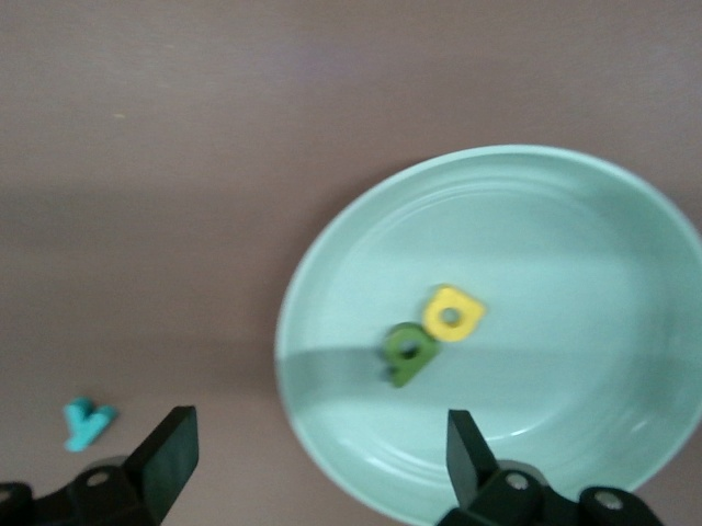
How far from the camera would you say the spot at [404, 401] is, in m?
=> 0.227 m
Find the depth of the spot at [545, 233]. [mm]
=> 196 mm
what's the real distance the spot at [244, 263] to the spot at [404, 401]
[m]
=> 0.112 m
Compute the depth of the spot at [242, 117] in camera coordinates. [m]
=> 0.195 m
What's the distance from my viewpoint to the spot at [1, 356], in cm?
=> 23.9 cm
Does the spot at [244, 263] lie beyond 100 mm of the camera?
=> Yes
